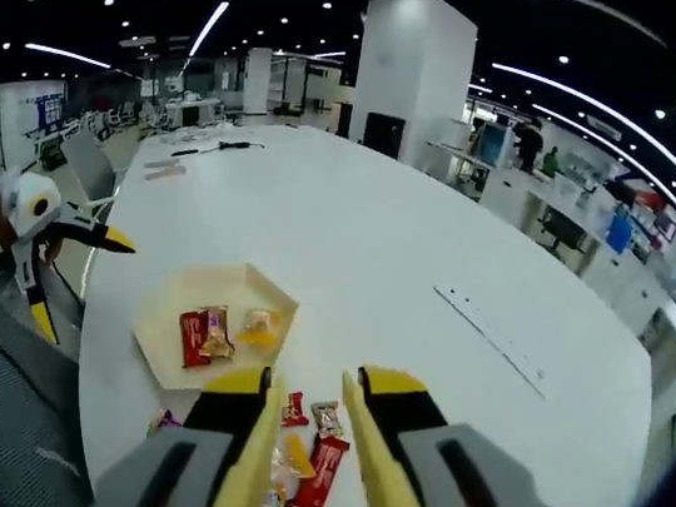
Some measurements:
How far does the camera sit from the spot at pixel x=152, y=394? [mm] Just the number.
208
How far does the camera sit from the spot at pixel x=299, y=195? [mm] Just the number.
688
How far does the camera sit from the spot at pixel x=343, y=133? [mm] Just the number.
3541
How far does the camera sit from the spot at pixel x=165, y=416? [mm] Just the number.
188
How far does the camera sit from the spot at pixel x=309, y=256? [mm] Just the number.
477
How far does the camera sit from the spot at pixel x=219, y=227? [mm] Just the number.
506
